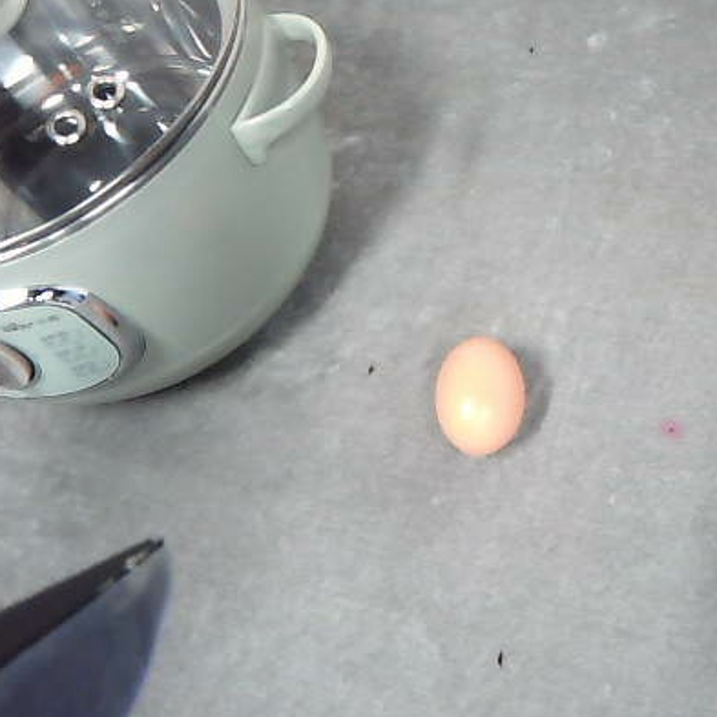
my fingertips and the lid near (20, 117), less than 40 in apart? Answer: Yes
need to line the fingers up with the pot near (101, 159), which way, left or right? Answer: Left
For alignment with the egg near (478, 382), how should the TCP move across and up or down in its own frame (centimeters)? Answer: Right by 0.4 cm, down by 5.5 cm
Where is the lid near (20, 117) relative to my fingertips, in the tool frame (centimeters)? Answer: Left by 24.0 cm, up by 5.5 cm, forward by 35.3 cm
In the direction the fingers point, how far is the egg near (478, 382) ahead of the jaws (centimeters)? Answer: 23.7 cm
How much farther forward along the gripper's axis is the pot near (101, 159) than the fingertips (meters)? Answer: 0.358 m
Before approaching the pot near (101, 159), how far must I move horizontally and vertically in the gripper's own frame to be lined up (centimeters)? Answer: Left by 20.2 cm, up by 3.2 cm
